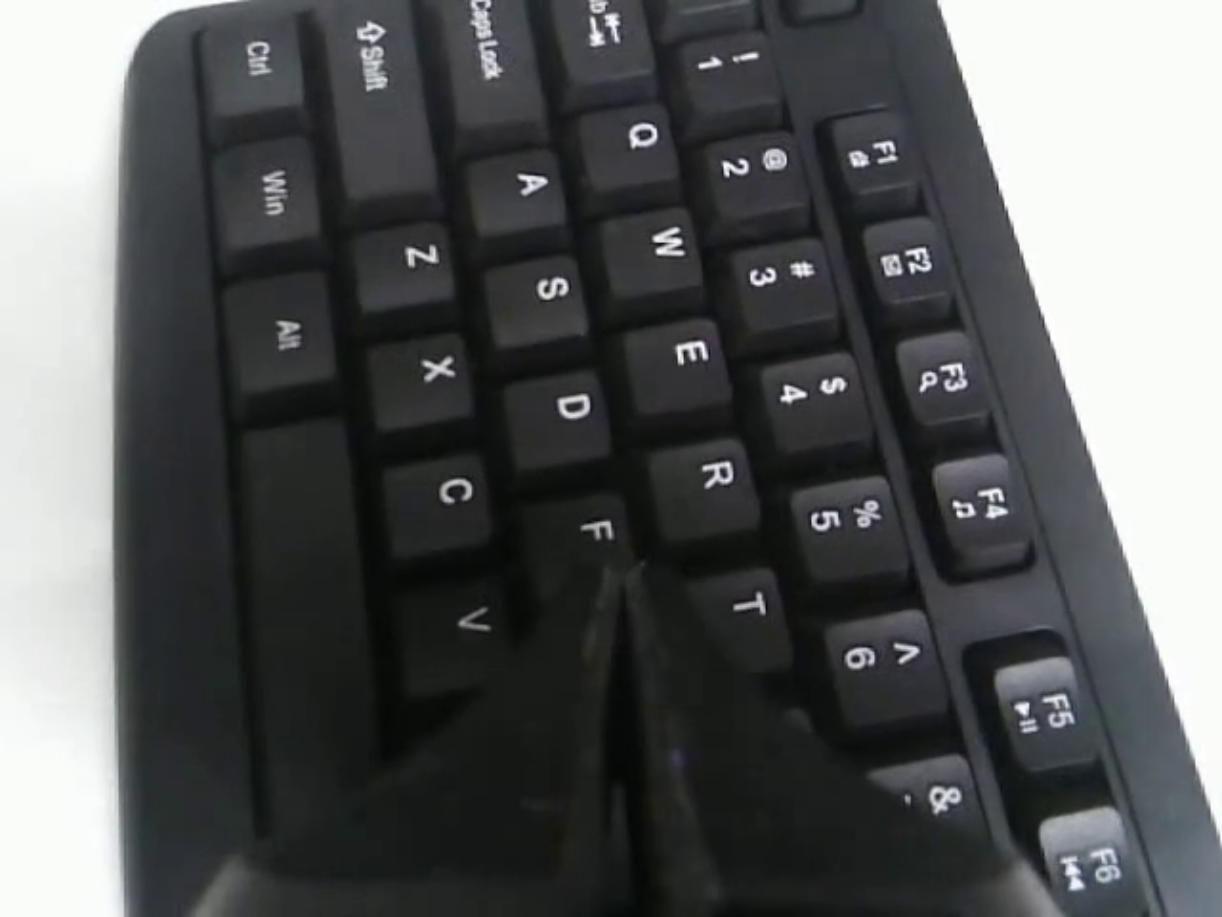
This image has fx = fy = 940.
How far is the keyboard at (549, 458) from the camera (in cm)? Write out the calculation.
Physical span ≈ 14.4 cm
Edge pixels: (117, 458), (1089, 458)
Span in pixels = 1089 − 117 = 972 px
Depth = focal length × physical span ÷ span in pixels = 940 × 14.4 ÷ 972 = 13.9 cm
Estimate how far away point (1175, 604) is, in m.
0.147
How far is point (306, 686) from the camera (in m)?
0.129
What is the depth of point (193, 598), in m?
0.135
